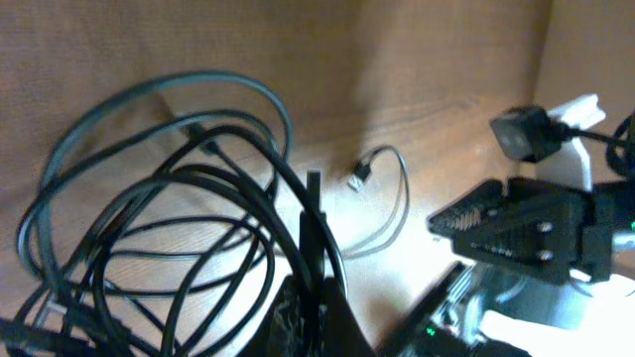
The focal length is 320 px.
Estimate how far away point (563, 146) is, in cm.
23.9
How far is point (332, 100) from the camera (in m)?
0.274
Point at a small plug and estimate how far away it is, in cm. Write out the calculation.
Pixel: (358, 178)
Endpoints: (352, 189), (366, 164)
Size in pixels = √((366 - 352)² + (189 - 164)²) = 29 px
Physical size ≈ 2.9 cm
Depth = focal length · physical size / size in pixels = 320 · 2.9 / 29 = 32.0 cm
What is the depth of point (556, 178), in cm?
24.3
